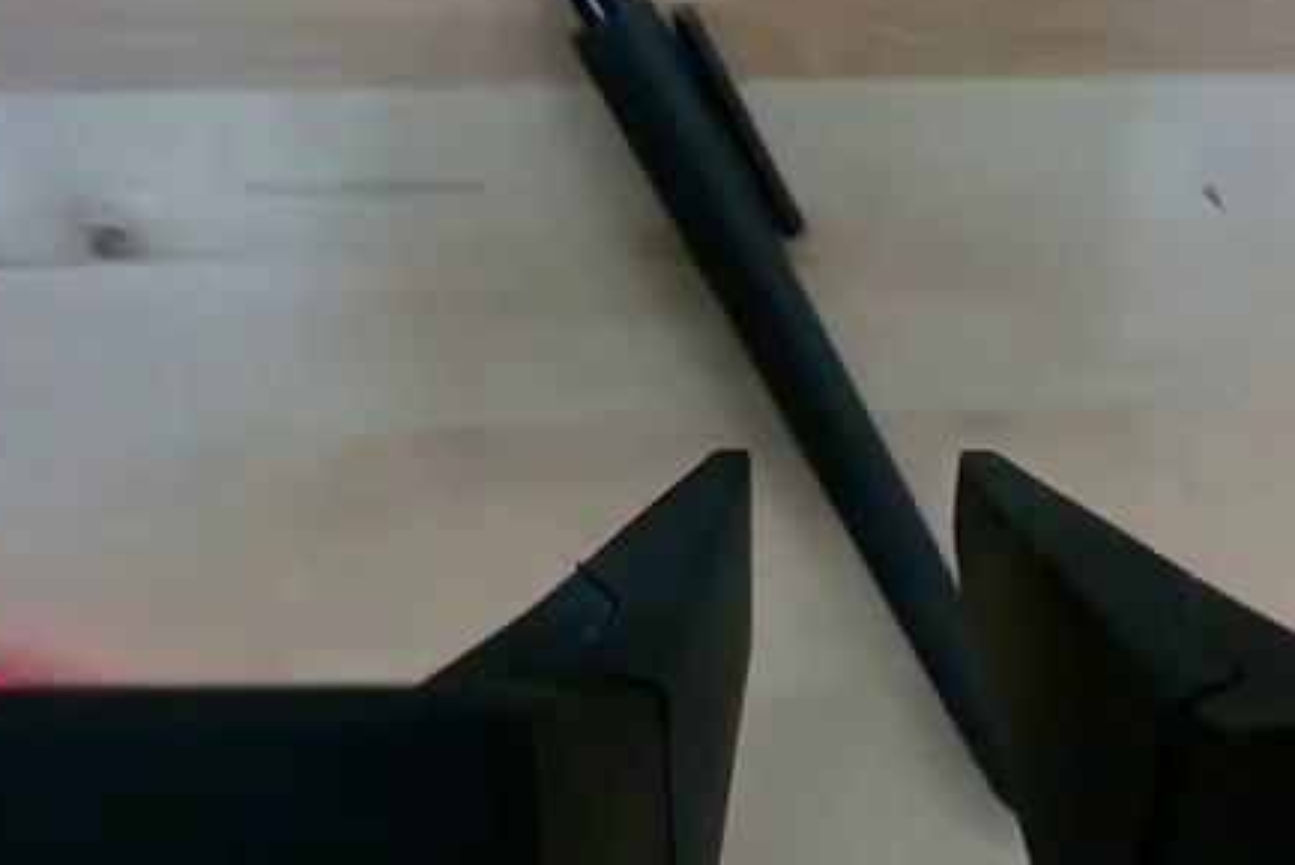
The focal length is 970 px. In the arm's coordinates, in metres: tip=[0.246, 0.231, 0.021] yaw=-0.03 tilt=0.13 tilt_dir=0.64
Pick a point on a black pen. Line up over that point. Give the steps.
Black pen: at (773, 312)
Spot straight below the gripper: (843, 447)
Offset right in the picture: about -0.010 m
Offset up in the picture: about 0.019 m
Picture right, in the arm's axes = (cos(yaw), sin(yaw)) = (cos(-0.03), sin(-0.03)) = (1.000, -0.030)
Picture up, in the arm's axes = (-sin(yaw), cos(yaw)) = (0.030, 1.000)
Move = offset right * picture right + offset up * picture up = -0.010 * (1.000, -0.030) + 0.019 * (0.030, 1.000) = (-0.009, 0.019) m
Goal = tip + move = (0.246, 0.231) + (-0.009, 0.019) = (0.237, 0.250) m
Length of the move = sqrt((-0.009)^2 + 0.019^2) = 0.021 m
Already lined up (within 0.02 m)? 0.021 >= 0.02, so no
